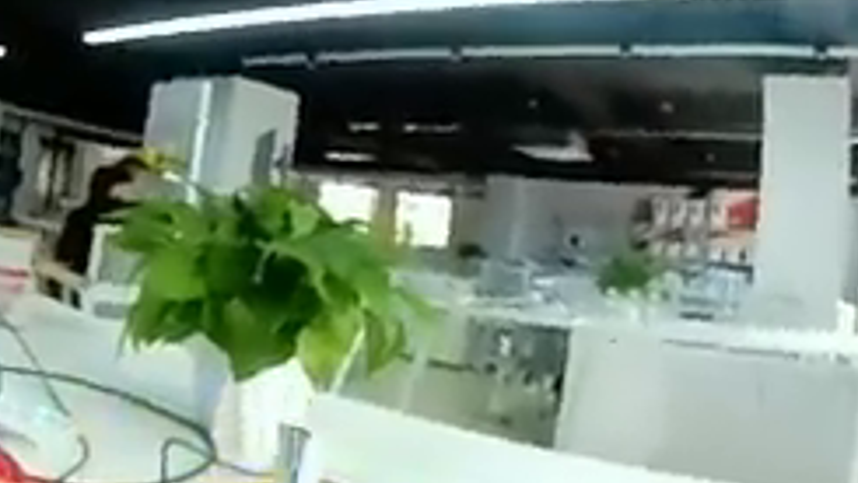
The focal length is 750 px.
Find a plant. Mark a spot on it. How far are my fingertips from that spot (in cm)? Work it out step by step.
Where the fingertips would meet: at (390, 445), depth ≈ 12.8 cm
Plant: at (257, 274), depth ≈ 77.0 cm
Forward = object depth − fingertip depth = 77.0 − 12.8 = 64.2 cm
Right of the fingertips ≈ -8.6 cm
Down from the fingertips ≈ 8.3 cm
Total distance = √(forward² + right² + down²) = √(64.2² + (-8.6)² + 8.3²) = 65.3 cm
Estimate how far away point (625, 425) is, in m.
0.94
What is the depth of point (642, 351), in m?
0.99
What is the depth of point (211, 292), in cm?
76.4
